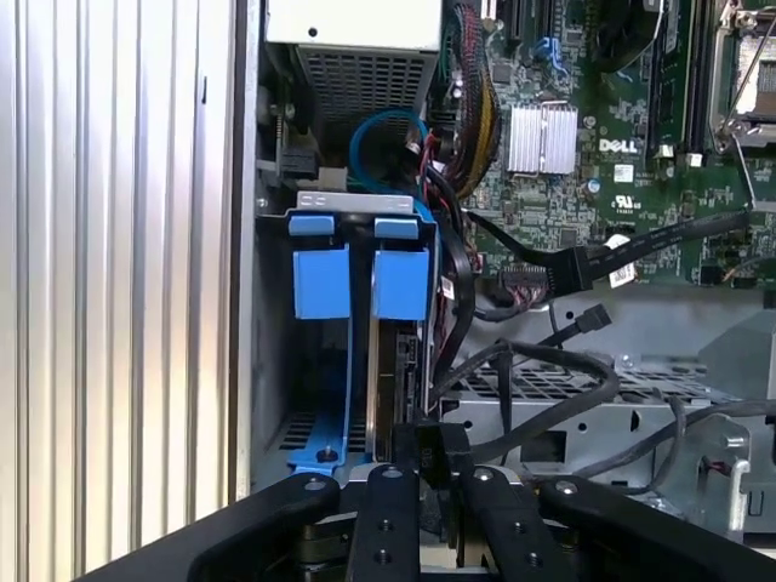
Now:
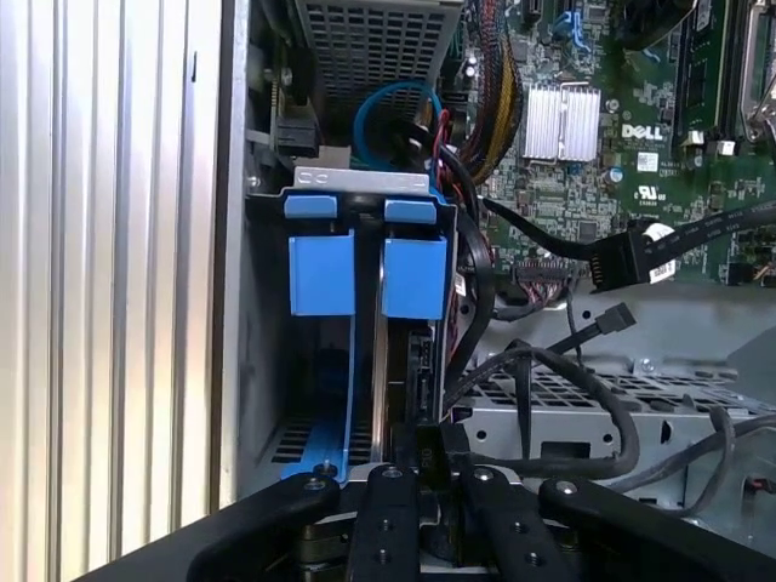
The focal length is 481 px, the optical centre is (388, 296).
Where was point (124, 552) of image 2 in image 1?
[143, 538]
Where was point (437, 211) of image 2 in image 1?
[419, 228]
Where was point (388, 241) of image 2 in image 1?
[378, 253]
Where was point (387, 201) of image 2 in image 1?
[377, 220]
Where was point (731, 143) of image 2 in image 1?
[699, 156]
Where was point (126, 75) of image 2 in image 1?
[142, 99]
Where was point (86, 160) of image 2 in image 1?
[106, 177]
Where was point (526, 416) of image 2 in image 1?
[507, 407]
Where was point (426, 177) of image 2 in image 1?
[410, 198]
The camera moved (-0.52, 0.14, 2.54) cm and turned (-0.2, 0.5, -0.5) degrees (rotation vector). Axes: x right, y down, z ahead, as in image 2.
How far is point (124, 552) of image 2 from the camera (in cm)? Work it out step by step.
Match in image 1: (143, 538)
Lens distortion: small
Without the rotation = (143, 538) rotated by (0.2, -0.5, 0.5) degrees = (136, 535)
Parallax in y = 535 - 552 = -17 px
Pixels from centre = 535 - 296 = 239 px
Depth = (focal length · move down - pixels from centre · move ahead) / parallax = (481 · 0.14 - 239 · 2.54) / (-17) = (67.34 - 607.06) / (-17) = -539.72 / (-17) = 31.7 cm
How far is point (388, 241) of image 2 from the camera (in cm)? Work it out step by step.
Match in image 1: (378, 253)
Lens distortion: small
Without the rotation = (378, 253) rotated by (0.2, -0.5, 0.5) degrees = (374, 251)
Parallax in x = 374 - 388 = -14 px
Pixels from centre = 374 - 388 = -14 px
Depth = (focal length · move right - pixels from centre · move ahead) / parallax = (481 · (-0.52) - (-14) · 2.54) / (-14) = (-250.12 - (-35.56)) / (-14) = -214.56 / (-14) = 15.3 cm
